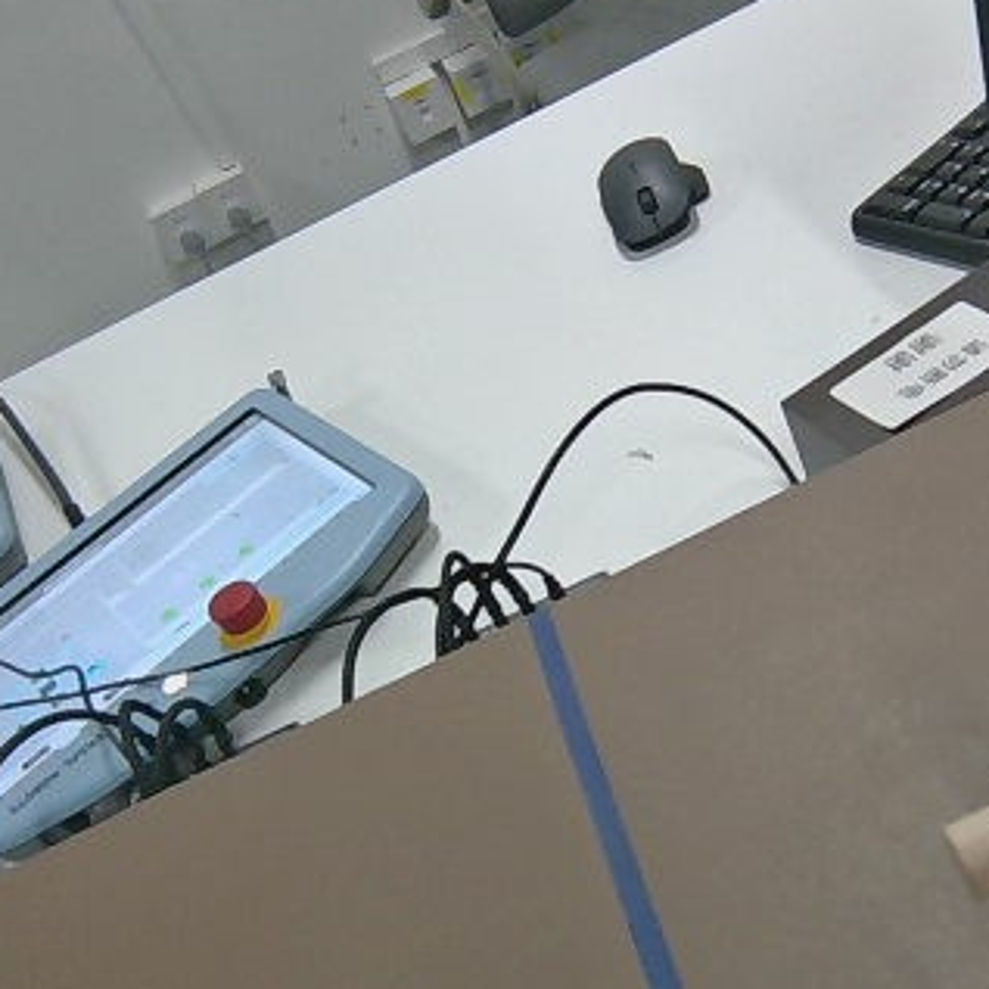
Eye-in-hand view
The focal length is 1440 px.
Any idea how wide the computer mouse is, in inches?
2.7in
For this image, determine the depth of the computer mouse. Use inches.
37.0in
